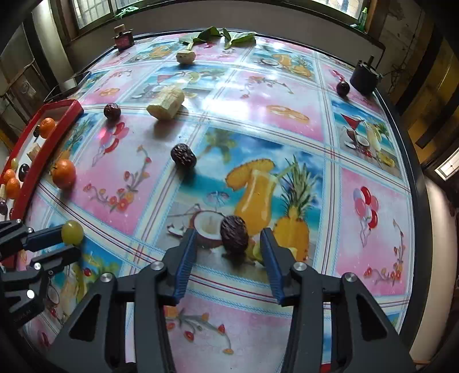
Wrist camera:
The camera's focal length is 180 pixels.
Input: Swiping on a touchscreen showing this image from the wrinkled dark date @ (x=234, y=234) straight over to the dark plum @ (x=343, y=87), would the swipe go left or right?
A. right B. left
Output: A.
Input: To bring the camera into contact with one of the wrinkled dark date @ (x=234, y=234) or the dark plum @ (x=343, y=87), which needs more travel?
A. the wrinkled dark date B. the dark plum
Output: B.
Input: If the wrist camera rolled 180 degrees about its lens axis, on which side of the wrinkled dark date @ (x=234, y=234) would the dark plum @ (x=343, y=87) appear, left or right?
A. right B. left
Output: B.
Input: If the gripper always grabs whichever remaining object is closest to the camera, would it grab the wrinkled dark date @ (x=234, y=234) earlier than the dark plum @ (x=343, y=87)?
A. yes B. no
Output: A.
